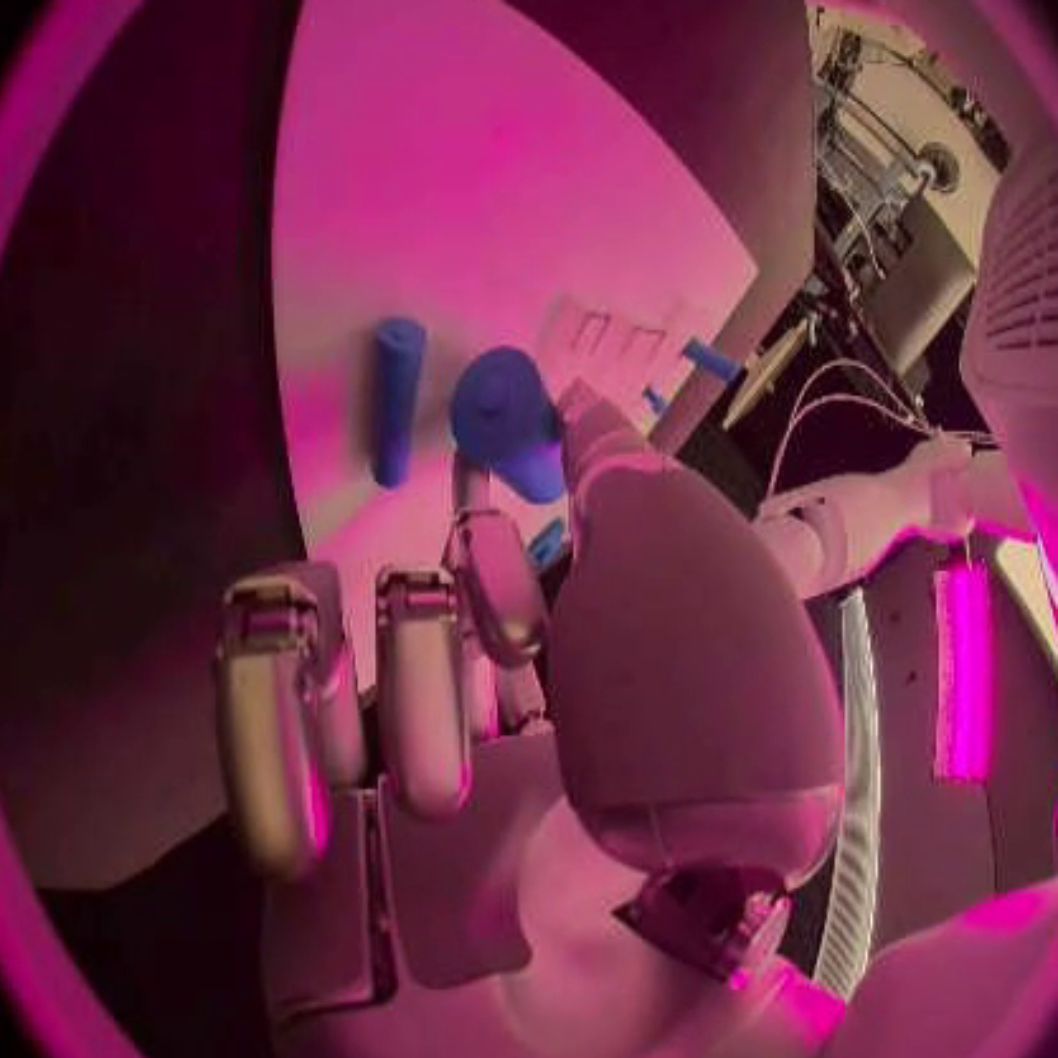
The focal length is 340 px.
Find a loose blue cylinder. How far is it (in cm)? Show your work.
Position in the image: (397, 397)
Edges: (398, 318), (398, 483)
Size in pixels = 483 - 318 = 165 px
Actual size ≈ 4.6 cm
Distance from the camera = focal length · actual size / size in pixels = 340 · 4.6 / 165 = 9.5 cm
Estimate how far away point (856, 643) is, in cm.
200.9
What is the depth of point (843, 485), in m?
0.341
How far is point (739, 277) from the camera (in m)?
0.261
